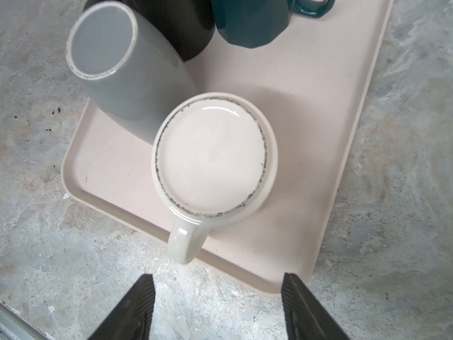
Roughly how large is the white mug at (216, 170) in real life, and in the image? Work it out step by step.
Real span ≈ 8.0 cm
Opposite edges: (201, 94), (228, 226)
Span in the image = √((228 - 201)² + (226 - 94)²) = 135 px
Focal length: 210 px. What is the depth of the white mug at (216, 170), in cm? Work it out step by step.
Depth = focal length × real span / span in the image = 210 × 8.0 / 135 = 12.4 cm
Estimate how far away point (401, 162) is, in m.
0.19
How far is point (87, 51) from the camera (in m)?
0.14
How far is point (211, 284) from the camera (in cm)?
20.1
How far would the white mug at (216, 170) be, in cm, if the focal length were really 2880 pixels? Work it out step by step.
Depth = focal length × real span / span in the image = 2880 × 8.0 / 135 = 170.7 cm
